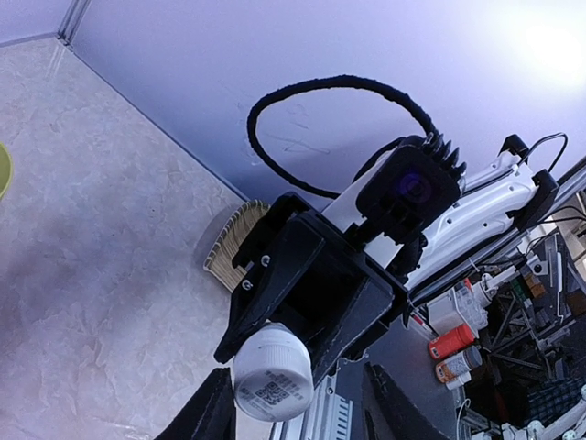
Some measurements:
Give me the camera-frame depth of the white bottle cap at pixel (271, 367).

Its depth is about 10.0 cm.

